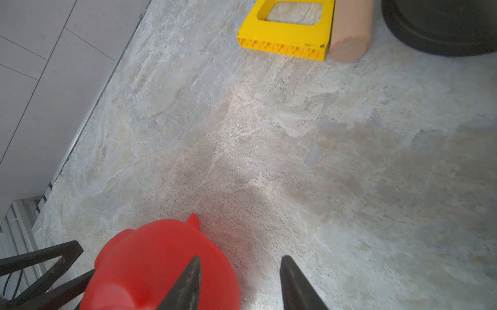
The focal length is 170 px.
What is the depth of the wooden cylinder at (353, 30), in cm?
13.9
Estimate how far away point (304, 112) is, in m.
0.179
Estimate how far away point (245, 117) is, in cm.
20.3
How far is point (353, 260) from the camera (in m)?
0.149
